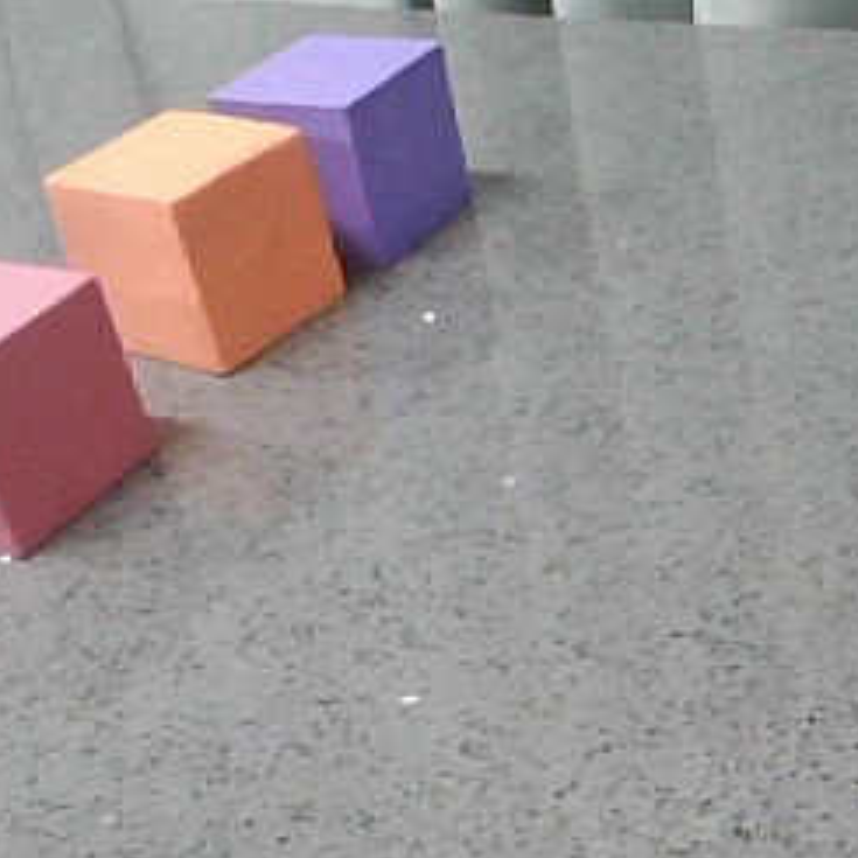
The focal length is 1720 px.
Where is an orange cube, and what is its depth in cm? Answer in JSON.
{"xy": [194, 211], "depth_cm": 52.8}
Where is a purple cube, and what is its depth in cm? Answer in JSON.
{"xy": [365, 96], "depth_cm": 57.3}
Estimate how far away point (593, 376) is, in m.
0.52
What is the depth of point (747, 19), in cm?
74.8
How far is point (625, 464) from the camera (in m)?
0.47
